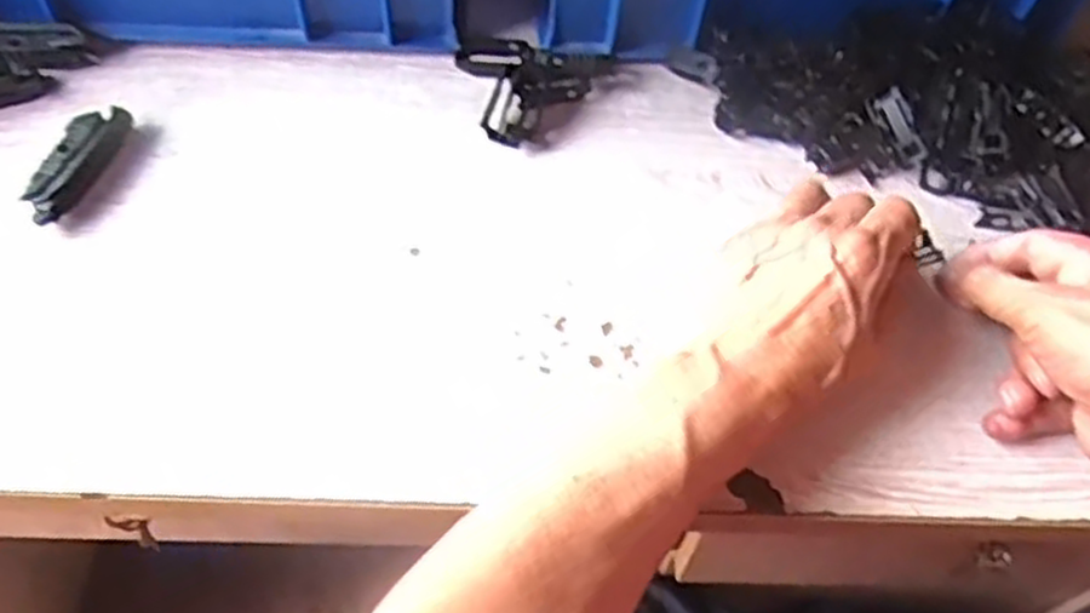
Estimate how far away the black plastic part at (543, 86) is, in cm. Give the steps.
Edges: (454, 59), (614, 60)
Physical size ≈ 9.4 cm
Apparent size = √((614 - 454)² + (60 - 59)²) = 160 px
Focal length ≈ 940 px
Distance from the camera = focal length · physical size / apparent size = 940 · 9.4 / 160 = 55.2 cm
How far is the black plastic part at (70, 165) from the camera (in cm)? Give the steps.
Edges: (115, 106), (34, 222)
Physical size ≈ 7.6 cm
Apparent size = √((115 - 34)² + (222 - 106)²) = 141 px
Distance from the camera = focal length · physical size / apparent size = 940 · 7.6 / 141 = 50.7 cm
